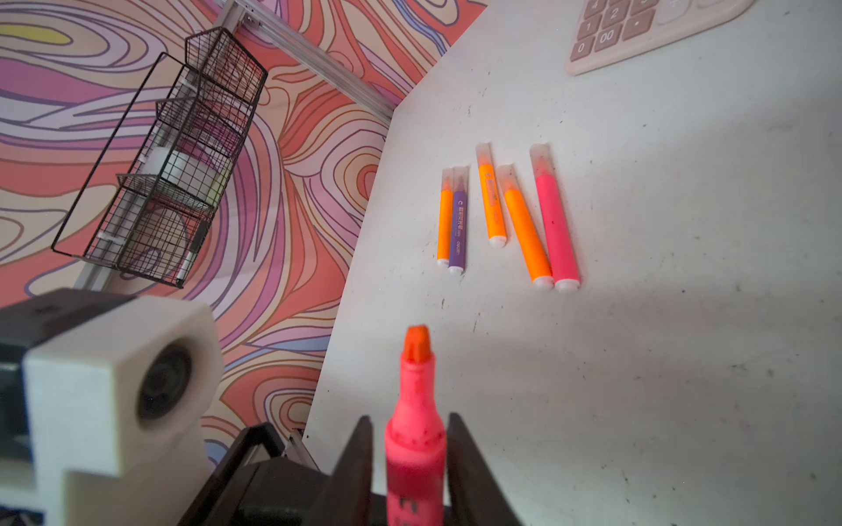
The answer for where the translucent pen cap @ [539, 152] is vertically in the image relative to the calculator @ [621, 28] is down.
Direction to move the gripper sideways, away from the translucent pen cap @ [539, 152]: left.
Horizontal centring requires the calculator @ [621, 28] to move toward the left.
